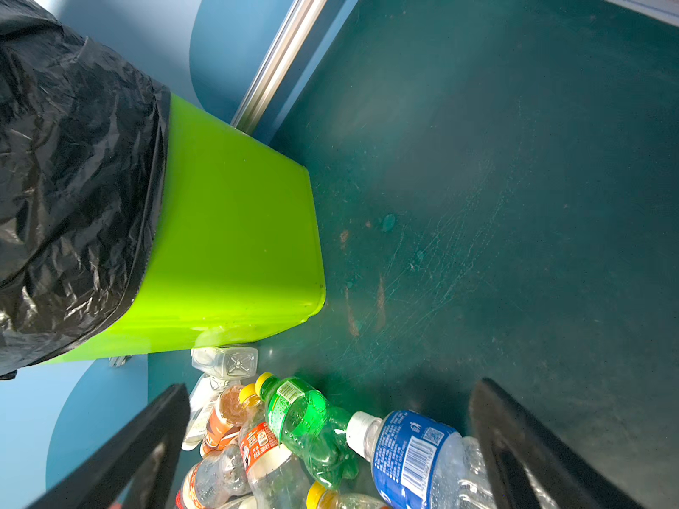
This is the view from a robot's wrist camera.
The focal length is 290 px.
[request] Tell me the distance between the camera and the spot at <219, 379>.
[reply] 0.439 m
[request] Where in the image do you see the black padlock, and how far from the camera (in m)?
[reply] not found
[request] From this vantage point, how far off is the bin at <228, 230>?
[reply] 0.307 m
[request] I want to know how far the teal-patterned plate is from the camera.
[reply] can't see any teal-patterned plate
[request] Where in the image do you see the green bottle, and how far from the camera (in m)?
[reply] <304, 423>, 0.303 m
